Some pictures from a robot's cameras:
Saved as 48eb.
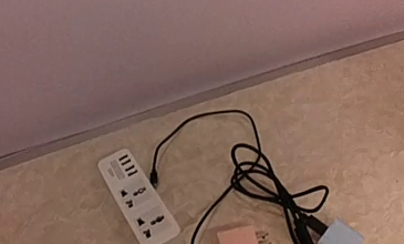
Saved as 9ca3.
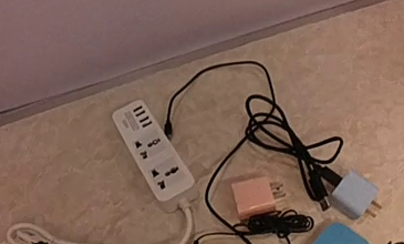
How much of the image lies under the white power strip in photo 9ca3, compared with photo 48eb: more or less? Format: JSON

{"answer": "more"}

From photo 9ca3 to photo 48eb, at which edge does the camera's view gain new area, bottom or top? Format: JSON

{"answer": "top"}

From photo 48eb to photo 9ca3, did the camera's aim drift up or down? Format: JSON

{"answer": "down"}

